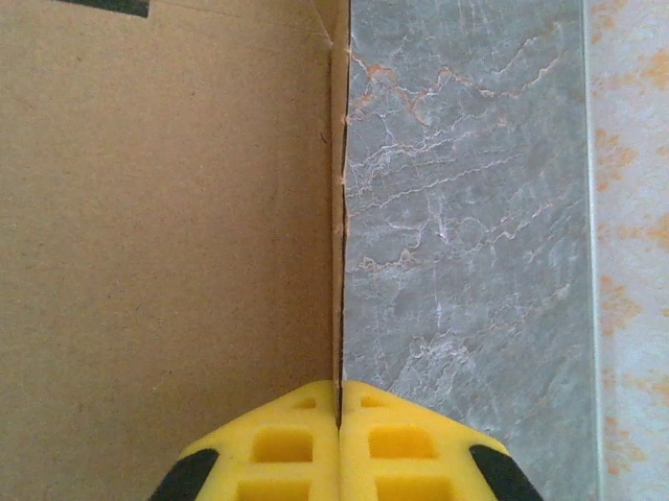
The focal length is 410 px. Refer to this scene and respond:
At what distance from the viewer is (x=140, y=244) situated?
122 mm

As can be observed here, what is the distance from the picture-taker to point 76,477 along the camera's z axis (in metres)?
0.113

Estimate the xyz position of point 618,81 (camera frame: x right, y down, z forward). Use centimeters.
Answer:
(25.3, -15.0, 36.7)

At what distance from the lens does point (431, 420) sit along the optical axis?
72 millimetres

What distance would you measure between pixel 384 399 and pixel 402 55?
0.532 feet

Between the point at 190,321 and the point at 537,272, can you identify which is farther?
the point at 537,272

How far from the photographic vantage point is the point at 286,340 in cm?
14.9

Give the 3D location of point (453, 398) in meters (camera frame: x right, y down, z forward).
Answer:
(0.060, 0.079, 0.212)

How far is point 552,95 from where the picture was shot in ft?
0.894

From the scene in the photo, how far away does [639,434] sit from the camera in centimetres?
37.1

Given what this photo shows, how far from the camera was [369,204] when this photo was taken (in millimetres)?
177

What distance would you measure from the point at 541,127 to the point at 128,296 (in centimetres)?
25.9

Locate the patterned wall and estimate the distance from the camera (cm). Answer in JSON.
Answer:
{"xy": [632, 209], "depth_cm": 36.3}

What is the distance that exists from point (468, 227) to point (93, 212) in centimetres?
17.3

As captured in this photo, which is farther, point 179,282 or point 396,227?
point 396,227

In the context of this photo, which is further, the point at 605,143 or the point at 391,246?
the point at 605,143

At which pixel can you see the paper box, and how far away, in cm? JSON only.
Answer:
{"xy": [167, 209], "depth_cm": 12.6}

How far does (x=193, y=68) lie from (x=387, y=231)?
100 millimetres

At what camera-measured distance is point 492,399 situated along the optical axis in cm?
23.3
